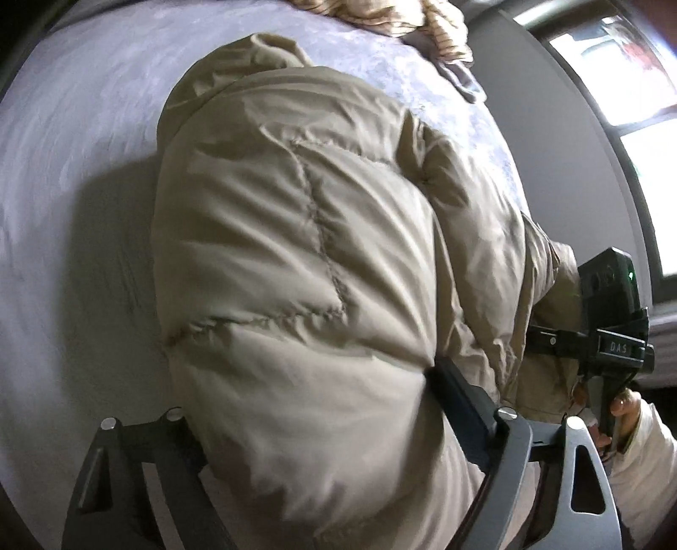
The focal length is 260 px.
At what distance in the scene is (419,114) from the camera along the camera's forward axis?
0.310 metres

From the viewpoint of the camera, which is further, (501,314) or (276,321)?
(501,314)

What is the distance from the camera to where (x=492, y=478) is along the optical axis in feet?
0.144

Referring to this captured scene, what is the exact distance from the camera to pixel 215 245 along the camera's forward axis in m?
0.069

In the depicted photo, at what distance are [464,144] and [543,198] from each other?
0.684m

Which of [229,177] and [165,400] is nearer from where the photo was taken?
[229,177]

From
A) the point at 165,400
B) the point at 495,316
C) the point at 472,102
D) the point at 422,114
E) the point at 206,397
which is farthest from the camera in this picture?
the point at 472,102

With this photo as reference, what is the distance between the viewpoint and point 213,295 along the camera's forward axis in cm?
6.6

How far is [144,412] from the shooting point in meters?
0.138

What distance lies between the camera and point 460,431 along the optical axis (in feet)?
0.258

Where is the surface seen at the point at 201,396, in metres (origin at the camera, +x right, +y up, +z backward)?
(-0.038, -0.030, -0.062)

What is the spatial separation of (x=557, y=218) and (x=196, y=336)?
111.4 cm

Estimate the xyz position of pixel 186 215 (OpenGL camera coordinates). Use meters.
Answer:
(-0.049, 0.024, -0.071)

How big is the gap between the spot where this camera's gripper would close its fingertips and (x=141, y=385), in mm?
149

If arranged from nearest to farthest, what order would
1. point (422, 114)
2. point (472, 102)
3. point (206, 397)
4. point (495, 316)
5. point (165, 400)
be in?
point (206, 397), point (495, 316), point (165, 400), point (422, 114), point (472, 102)

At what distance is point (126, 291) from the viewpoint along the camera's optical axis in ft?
0.470

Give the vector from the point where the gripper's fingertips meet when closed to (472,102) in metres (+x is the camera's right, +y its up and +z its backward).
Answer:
(0.303, 0.455, -0.286)

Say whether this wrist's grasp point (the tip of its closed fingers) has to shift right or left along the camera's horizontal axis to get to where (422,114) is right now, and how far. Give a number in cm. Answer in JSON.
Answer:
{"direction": "right", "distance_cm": 12.5}

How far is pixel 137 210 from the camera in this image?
0.493 ft

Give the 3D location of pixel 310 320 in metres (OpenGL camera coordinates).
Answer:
(-0.008, -0.009, -0.073)

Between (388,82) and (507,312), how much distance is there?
1.264 feet

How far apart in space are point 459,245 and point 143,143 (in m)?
0.250

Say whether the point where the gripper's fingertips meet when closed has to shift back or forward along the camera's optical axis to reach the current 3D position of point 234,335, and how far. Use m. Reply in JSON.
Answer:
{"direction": "back", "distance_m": 0.066}

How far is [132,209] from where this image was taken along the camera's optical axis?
14.7 cm

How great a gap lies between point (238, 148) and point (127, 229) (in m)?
0.143

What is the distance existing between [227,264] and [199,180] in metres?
0.033
